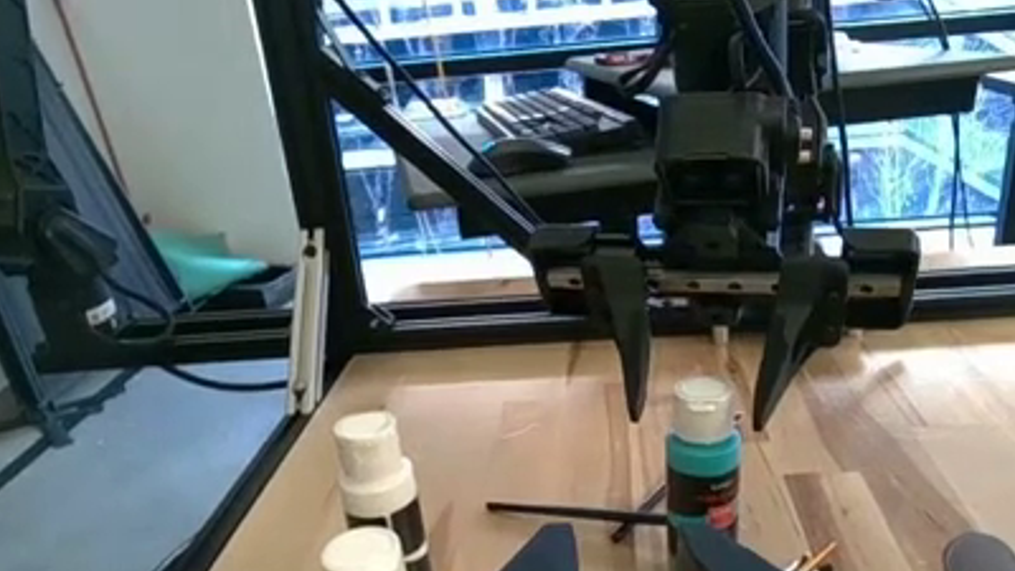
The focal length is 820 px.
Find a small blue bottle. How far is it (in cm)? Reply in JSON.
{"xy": [704, 440], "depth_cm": 36.4}
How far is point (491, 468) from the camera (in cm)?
51.5
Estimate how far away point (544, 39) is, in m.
3.427
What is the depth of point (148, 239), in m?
3.295
